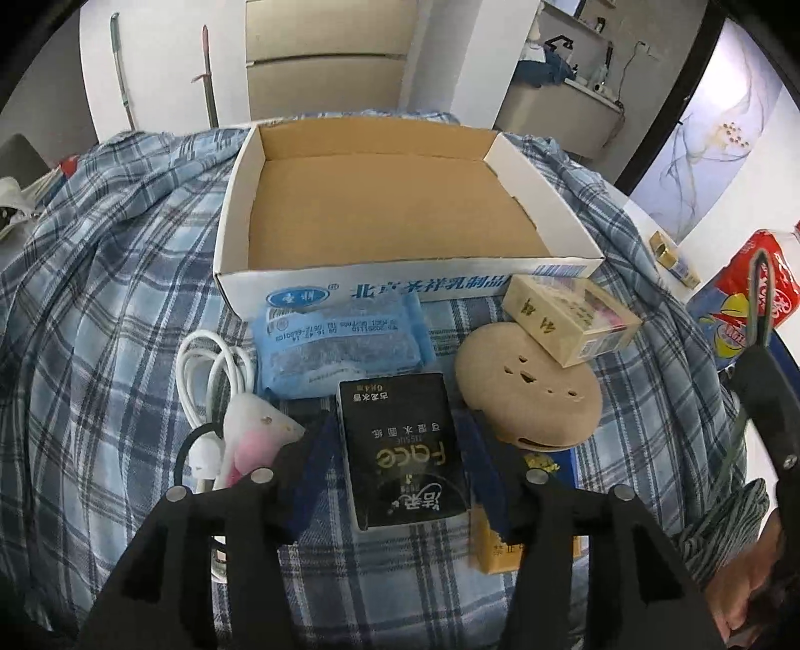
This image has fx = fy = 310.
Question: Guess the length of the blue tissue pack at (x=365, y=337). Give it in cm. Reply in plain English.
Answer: 8.0 cm or so.

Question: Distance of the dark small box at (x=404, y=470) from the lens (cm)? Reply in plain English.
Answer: The camera is 10.8 cm from the dark small box at (x=404, y=470).

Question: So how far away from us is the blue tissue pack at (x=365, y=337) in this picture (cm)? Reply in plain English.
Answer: It's 13.4 cm away.

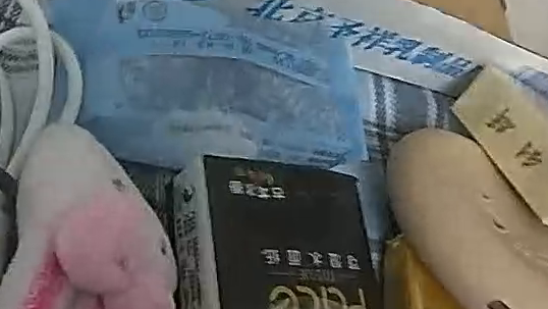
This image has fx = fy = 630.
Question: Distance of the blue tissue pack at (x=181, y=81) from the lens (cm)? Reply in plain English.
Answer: The camera is 13.6 cm from the blue tissue pack at (x=181, y=81).

